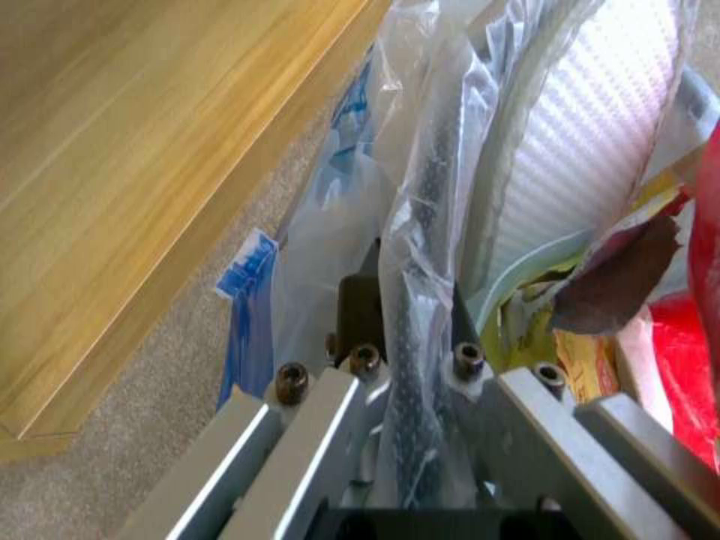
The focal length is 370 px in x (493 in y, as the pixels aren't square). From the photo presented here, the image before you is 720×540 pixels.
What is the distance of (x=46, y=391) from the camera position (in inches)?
11.51

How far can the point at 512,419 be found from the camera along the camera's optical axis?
3.20 inches

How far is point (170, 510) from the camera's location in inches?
2.54

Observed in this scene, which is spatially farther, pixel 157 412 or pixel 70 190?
pixel 157 412

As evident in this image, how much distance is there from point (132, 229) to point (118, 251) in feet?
0.06

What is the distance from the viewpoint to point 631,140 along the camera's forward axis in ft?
0.47

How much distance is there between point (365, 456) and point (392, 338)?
0.02 metres

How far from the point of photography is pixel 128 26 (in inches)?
15.15

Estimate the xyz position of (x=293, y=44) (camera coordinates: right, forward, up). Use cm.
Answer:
(-7.5, 42.3, 19.8)

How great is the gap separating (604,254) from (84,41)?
0.47m

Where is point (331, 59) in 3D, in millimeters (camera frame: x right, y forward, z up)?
(-35, 461, 201)

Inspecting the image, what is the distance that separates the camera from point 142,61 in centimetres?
37.8

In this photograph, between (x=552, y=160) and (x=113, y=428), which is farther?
(x=113, y=428)

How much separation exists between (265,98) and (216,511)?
382 millimetres

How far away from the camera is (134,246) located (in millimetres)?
333

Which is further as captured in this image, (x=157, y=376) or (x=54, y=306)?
(x=157, y=376)

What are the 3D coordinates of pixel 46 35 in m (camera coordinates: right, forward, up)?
(-0.310, 0.362, 0.176)

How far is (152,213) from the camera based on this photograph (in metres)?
0.34

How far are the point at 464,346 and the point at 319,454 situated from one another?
4.8 centimetres

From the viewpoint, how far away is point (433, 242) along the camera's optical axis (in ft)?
0.35

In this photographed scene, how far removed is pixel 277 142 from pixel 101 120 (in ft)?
0.58

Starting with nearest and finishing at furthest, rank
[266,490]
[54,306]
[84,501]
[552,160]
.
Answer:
1. [266,490]
2. [552,160]
3. [54,306]
4. [84,501]

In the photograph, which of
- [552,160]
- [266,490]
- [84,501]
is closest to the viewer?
[266,490]
